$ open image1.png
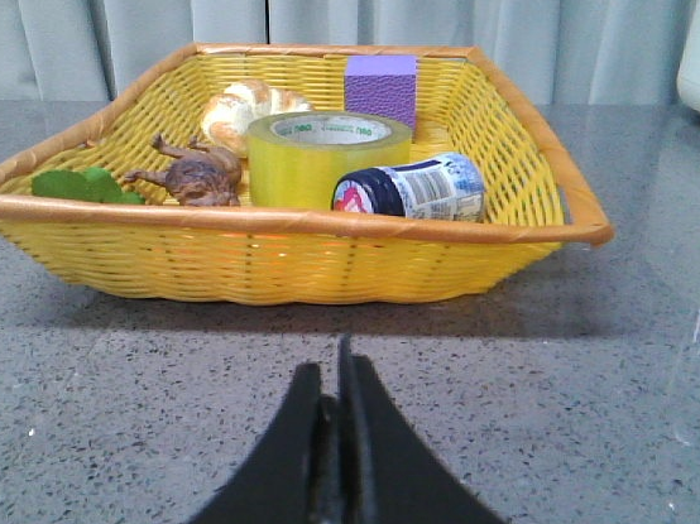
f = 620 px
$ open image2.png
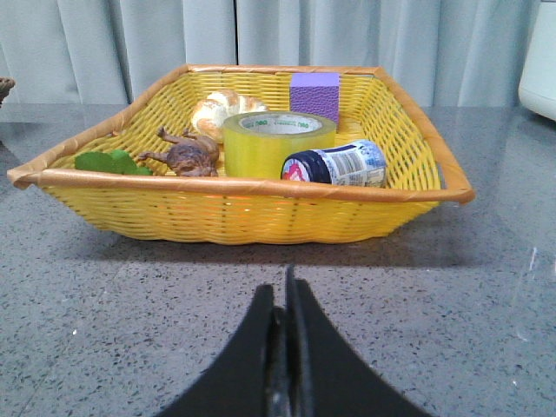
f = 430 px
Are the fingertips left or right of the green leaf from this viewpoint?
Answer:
Right
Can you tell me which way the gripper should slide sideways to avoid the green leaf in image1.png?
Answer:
Right
